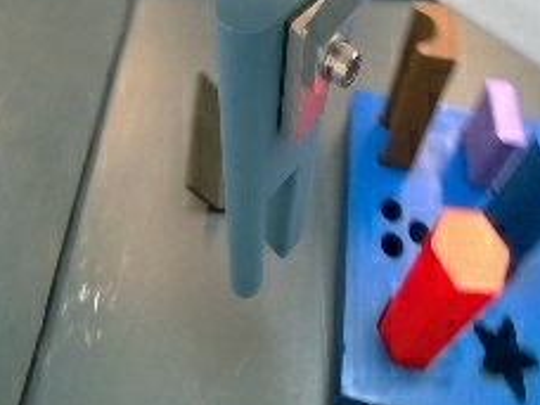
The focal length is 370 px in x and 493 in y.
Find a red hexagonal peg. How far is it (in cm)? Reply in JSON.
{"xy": [460, 266], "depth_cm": 19.0}
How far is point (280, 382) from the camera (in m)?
0.308
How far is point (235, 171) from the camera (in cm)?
15.4
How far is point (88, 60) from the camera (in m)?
0.446
